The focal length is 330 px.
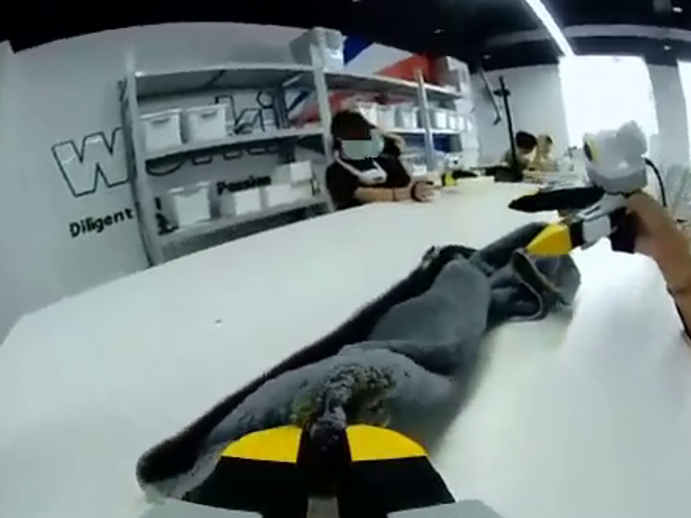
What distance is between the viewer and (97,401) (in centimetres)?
27.4

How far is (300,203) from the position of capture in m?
2.494

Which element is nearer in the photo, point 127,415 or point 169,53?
point 127,415

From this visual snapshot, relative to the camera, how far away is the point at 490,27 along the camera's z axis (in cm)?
350.8

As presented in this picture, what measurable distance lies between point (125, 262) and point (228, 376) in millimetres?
2467

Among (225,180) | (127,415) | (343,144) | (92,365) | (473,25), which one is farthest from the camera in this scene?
(473,25)

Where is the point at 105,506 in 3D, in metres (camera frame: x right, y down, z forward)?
(-0.178, 0.184, 0.145)

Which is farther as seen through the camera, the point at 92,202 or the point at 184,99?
the point at 184,99

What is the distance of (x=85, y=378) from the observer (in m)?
0.320

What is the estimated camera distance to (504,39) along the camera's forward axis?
391.9 cm

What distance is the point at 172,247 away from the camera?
2.385m

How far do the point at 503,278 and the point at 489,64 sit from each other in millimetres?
6359

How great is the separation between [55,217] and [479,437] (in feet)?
9.012

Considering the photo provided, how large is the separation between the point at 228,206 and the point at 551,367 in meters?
2.409

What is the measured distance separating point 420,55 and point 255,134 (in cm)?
381.4

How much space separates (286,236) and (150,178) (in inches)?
75.57

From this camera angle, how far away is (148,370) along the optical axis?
0.340m

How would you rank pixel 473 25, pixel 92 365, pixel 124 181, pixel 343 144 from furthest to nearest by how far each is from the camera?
pixel 473 25 → pixel 124 181 → pixel 343 144 → pixel 92 365

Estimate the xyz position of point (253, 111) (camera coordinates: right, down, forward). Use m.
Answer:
(-0.840, -1.403, 2.826)

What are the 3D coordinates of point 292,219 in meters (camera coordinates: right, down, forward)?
(-0.508, -0.386, 3.160)

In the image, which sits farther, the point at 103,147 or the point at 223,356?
the point at 103,147

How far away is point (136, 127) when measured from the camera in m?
1.587

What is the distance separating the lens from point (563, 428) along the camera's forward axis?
18.9 cm
